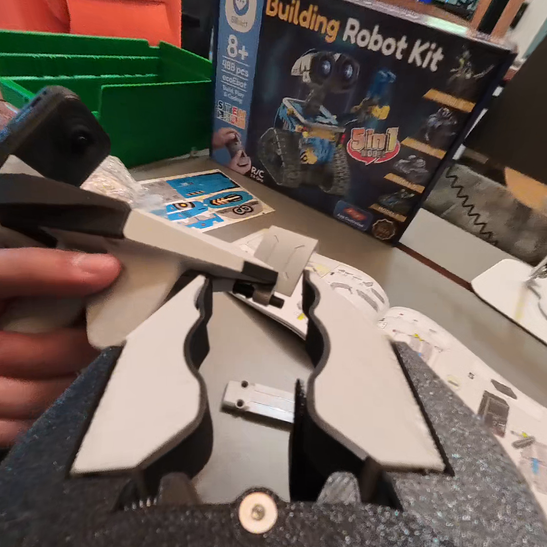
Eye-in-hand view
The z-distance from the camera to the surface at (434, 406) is 72 mm.
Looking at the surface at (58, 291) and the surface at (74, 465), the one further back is the surface at (58, 291).
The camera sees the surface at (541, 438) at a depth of 264 mm.
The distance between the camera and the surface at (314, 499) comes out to 187 mm.
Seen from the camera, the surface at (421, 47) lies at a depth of 343 mm.
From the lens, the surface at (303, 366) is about 267 mm away.
